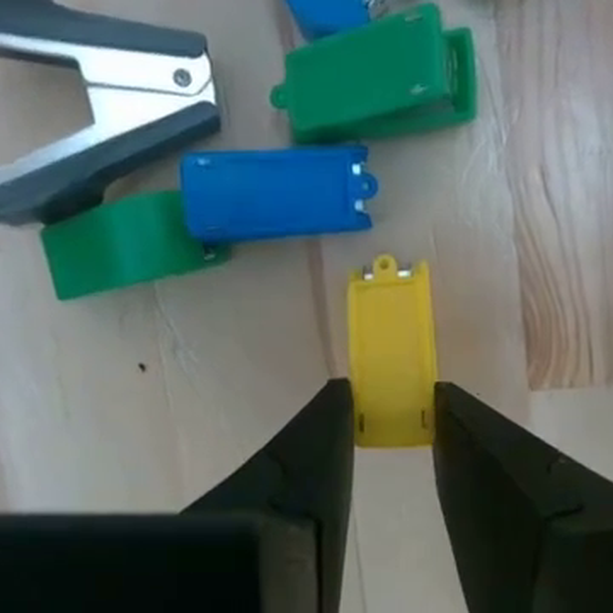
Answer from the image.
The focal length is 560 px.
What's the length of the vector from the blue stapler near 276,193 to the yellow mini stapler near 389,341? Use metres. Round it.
Around 0.04 metres.
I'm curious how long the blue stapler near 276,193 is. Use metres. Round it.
Around 0.04 metres.
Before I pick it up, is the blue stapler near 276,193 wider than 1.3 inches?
No.
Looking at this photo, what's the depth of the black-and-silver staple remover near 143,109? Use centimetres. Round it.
Around 12 centimetres.
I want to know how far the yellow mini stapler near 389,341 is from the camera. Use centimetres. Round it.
Around 11 centimetres.
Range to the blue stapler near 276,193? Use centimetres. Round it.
Around 11 centimetres.
